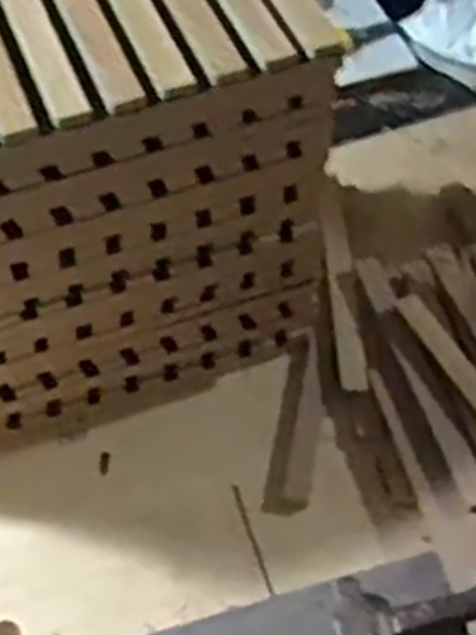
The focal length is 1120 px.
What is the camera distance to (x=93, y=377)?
0.823 meters

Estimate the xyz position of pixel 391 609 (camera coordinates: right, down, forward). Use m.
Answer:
(0.102, 0.194, 0.753)

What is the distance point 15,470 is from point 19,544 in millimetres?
57

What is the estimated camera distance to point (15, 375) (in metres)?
0.796

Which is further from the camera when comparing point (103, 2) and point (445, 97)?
point (445, 97)

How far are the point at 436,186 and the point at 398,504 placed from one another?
32.5cm

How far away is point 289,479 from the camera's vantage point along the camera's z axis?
0.837m

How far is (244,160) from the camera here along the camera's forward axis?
2.282ft

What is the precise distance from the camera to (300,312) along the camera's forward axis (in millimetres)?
858

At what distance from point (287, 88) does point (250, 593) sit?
0.354m

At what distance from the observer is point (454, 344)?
870mm

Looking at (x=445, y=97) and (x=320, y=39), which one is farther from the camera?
(x=445, y=97)

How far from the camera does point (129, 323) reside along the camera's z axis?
0.793 metres

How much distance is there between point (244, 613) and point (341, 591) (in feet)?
0.218

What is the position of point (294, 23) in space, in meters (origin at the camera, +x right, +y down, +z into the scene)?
(0.034, -0.175, 0.662)

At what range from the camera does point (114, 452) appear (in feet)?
2.769

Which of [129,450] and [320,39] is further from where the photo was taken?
[129,450]

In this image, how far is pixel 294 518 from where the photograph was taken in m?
0.822

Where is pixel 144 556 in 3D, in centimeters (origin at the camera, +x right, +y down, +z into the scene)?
(-6.7, 17.0, 80.4)

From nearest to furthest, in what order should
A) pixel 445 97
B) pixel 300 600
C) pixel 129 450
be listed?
pixel 300 600
pixel 129 450
pixel 445 97

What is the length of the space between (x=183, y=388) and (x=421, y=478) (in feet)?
0.636

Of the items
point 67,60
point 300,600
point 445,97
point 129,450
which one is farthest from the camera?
point 445,97

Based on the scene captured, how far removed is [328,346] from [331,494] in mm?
119
